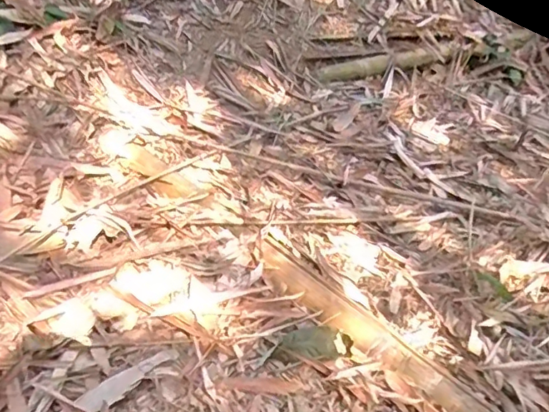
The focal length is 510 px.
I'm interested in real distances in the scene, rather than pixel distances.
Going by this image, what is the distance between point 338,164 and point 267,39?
0.613 meters

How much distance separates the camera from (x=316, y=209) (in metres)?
1.303

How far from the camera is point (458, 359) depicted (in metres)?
0.981

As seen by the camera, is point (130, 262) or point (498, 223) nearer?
point (130, 262)

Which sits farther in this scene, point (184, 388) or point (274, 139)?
point (274, 139)

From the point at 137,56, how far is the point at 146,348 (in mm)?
1054

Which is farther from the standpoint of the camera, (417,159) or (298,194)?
(417,159)

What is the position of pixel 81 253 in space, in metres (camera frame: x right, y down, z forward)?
(-0.412, 0.101, 1.085)

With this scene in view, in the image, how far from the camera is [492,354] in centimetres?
99.4

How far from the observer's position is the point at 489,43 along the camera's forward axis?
1.928 metres

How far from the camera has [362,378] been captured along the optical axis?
887 mm

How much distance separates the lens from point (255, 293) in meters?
1.056

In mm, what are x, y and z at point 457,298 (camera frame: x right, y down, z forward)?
(398, 201, 1108)

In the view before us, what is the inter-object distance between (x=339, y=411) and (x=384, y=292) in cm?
32.7

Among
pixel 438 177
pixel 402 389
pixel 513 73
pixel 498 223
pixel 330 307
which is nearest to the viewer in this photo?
pixel 402 389

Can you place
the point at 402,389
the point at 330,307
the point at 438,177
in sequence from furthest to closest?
the point at 438,177
the point at 330,307
the point at 402,389

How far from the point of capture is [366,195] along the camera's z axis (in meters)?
1.380

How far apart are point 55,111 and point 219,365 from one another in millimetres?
916

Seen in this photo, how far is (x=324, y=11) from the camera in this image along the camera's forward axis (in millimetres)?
1883

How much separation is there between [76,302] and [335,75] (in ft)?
3.950

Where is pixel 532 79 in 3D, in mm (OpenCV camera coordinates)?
(975, -480, 1927)

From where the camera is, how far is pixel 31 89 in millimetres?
1445

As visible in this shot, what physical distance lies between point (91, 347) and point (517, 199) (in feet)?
3.817
